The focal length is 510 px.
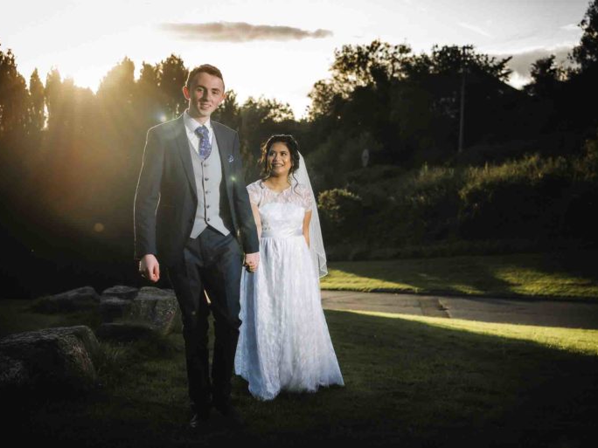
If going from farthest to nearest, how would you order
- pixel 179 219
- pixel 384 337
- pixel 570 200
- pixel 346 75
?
pixel 346 75, pixel 570 200, pixel 384 337, pixel 179 219

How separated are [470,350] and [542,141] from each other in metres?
33.6

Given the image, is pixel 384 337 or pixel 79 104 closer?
pixel 384 337

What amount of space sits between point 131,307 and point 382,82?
200ft

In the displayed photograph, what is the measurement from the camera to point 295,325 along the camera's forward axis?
201 inches

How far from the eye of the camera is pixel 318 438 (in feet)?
11.9

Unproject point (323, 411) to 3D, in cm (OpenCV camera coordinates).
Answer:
(21, 158, 433)

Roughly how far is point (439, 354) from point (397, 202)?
23.5 metres

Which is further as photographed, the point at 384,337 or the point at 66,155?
the point at 66,155

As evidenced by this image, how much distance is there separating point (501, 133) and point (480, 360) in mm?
43164

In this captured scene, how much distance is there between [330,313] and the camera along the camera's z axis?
10986 mm

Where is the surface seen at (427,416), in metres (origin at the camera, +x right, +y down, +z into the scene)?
(1.03, 1.55, 4.16)

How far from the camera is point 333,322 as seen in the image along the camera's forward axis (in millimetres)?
9345

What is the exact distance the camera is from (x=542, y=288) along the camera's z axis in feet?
55.2

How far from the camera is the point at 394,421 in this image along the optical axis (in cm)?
405

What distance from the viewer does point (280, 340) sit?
16.7 feet

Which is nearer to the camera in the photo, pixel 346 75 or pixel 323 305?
pixel 323 305

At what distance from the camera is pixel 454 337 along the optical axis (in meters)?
8.32

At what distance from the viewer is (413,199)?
94.4 ft

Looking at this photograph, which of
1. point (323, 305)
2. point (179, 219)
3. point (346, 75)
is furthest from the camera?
point (346, 75)

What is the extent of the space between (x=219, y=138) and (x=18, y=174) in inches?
450

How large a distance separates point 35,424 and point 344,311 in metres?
8.50

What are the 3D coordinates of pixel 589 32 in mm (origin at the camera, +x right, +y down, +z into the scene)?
(27176, -17914, 48740)
